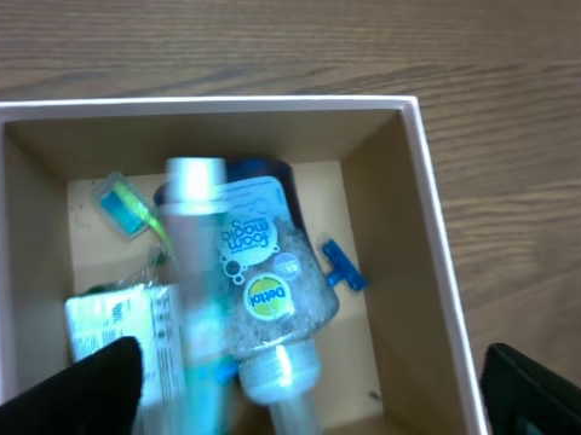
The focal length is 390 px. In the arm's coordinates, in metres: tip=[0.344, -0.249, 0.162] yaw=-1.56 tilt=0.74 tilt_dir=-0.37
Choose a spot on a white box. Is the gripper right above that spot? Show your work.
White box: pixel (400, 375)
Going straight down, the gripper lands at: (245, 330)
Error right in the image ≈ 0.104 m
Error up in the image ≈ -0.030 m
Image right, in the arm's axes = (cos(yaw), sin(yaw)) = (cos(-1.56), sin(-1.56)) = (0.011, -1.000)
Image up, in the arm's axes = (-sin(yaw), cos(yaw)) = (1.000, 0.011)
Move = error right × image right + error up × image up = 0.104 × (0.011, -1.000) + (-0.030) × (1.000, 0.011) = (-0.029, -0.104) m
Target = tip + move = (0.344, -0.249) + (-0.029, -0.104) = (0.315, -0.353) m
Length of the move = √((-0.029)² + (-0.104)²) = 0.108 m
Lined up (within 0.02 m)? 0.108 ≥ 0.02, so no
